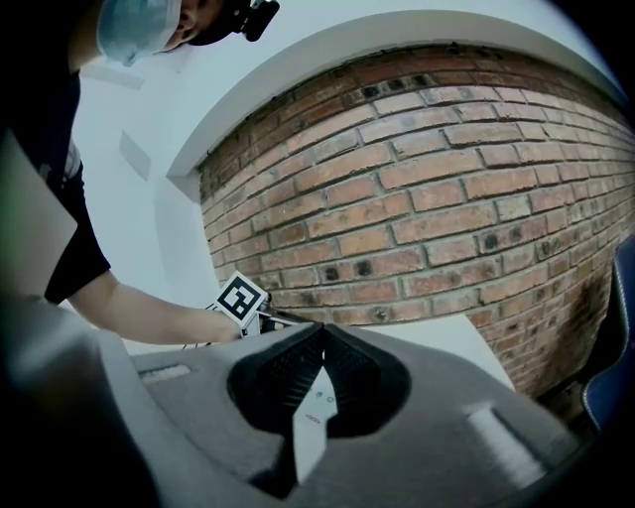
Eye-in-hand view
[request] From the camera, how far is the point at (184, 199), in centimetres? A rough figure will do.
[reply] 49 cm
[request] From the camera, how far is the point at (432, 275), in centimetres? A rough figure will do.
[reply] 28 cm
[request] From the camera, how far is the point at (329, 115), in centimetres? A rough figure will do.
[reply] 30 cm
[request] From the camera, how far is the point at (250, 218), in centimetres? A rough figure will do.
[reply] 44 cm
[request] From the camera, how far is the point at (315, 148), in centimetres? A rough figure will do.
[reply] 33 cm
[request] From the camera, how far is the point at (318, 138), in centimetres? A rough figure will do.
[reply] 32 cm
